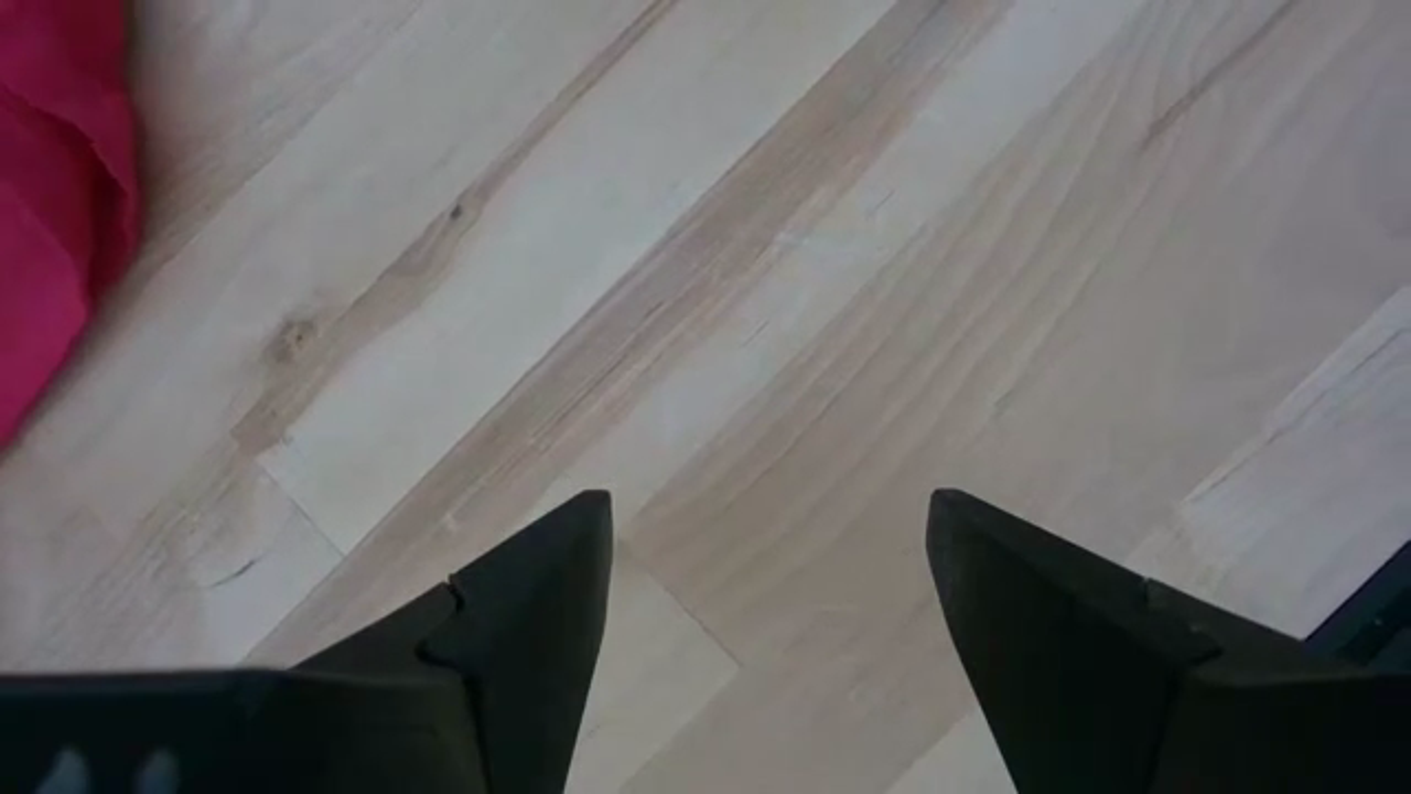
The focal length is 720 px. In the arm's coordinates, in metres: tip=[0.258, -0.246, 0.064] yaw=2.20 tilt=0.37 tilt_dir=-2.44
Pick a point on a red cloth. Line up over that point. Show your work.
Red cloth: at (67, 109)
Going straight down, the gripper lands at: (760, 482)
Gap right in the image ≈ -0.168 m
Gap up in the image ≈ 0.092 m
Image right, in the arm's axes = (cos(yaw), sin(yaw)) = (cos(2.20), sin(2.20)) = (-0.589, 0.808)
Image up, in the arm's axes = (-sin(yaw), cos(yaw)) = (-0.808, -0.589)
Move = gap right · image right + gap up · image up = -0.168 · (-0.589, 0.808) + 0.092 · (-0.808, -0.589) = (0.025, -0.190) m
Target = tip + move = (0.258, -0.246) + (0.025, -0.190) = (0.283, -0.436) m
Distance to move = √(0.025² + (-0.190)²) = 0.192 m
Lined up before the move (within 0.02 m)? 0.192 ≥ 0.02, so no
